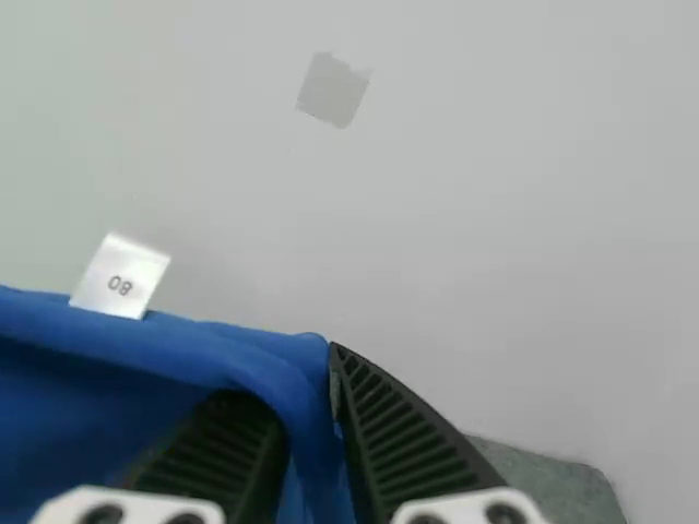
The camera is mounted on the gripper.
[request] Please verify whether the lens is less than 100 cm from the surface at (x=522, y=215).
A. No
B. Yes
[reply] B
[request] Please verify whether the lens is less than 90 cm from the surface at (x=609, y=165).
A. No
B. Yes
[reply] B
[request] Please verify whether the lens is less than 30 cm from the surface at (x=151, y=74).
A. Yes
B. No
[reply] B
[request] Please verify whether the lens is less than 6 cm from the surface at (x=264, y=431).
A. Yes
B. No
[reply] B
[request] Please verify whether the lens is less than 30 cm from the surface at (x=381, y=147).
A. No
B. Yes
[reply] A
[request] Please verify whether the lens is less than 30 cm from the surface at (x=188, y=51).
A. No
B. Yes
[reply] A
